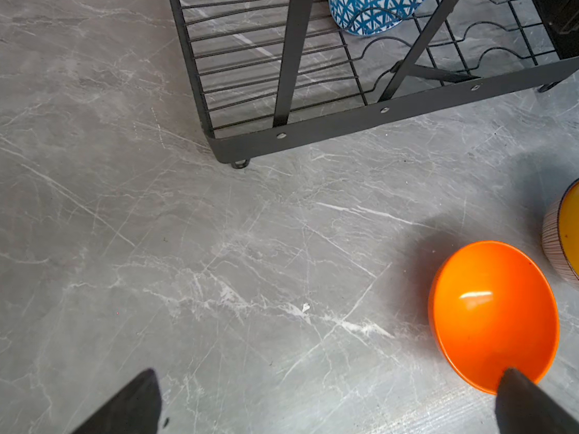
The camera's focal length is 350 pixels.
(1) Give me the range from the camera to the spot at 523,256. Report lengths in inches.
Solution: 11.0 inches
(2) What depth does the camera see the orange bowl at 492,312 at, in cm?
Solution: 30.5 centimeters
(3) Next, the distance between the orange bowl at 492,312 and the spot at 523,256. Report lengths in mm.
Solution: 58 millimeters
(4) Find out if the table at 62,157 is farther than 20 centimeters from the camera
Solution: Yes
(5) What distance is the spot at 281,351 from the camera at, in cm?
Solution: 31.0 centimeters
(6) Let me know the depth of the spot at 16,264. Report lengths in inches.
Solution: 12.3 inches
